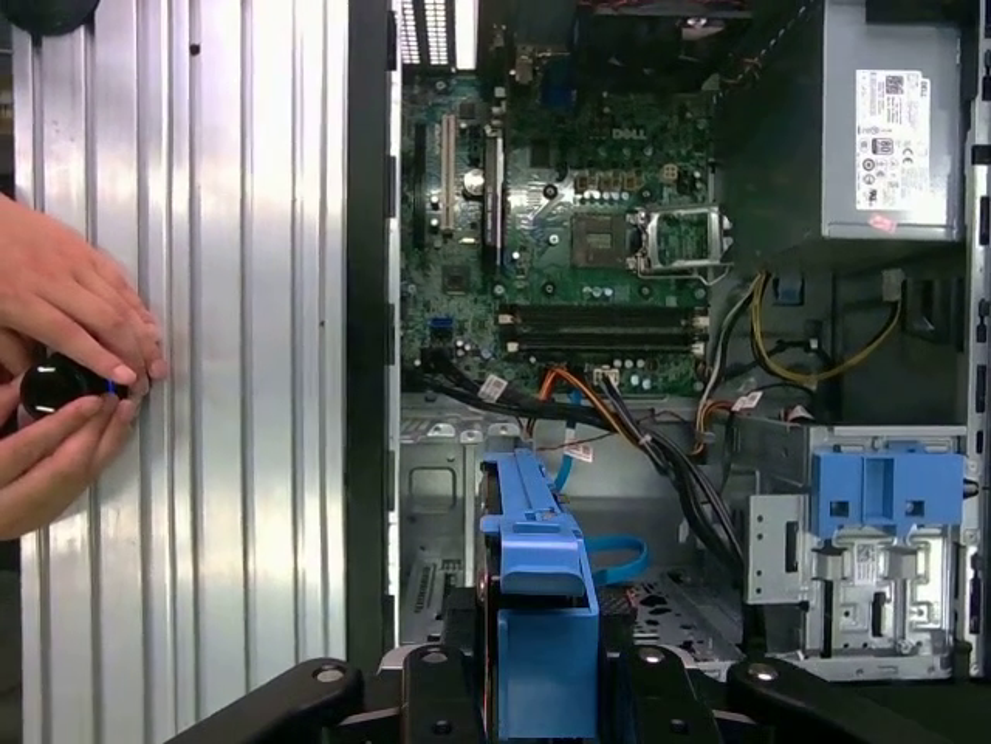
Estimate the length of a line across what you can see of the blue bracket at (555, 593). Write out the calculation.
True size ≈ 2.0 cm
Endpoints: (501, 599), (593, 590)
Apparent size = sqrt((593 - 501)^2 + (599 - 590)^2) = 92 px
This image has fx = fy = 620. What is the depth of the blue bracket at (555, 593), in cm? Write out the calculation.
Depth = focal length * true size / apparent size = 620 * 2.0 / 92 = 13.5 cm
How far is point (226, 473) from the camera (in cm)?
48.3
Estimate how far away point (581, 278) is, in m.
0.47
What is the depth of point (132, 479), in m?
0.48
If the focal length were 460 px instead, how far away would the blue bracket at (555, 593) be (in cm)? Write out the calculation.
Depth = focal length * true size / apparent size = 460 * 2.0 / 92 = 10.0 cm
